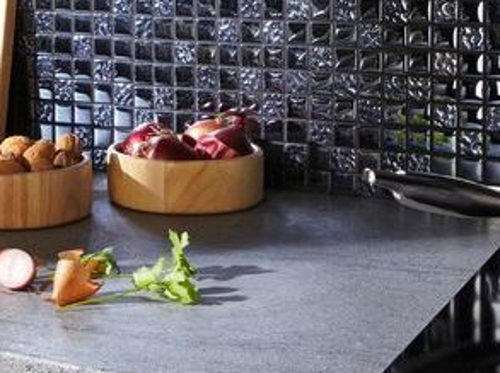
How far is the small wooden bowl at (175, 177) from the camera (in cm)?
159.9
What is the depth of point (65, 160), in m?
1.591
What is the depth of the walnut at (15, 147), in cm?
158.9
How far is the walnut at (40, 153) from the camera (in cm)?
156.9
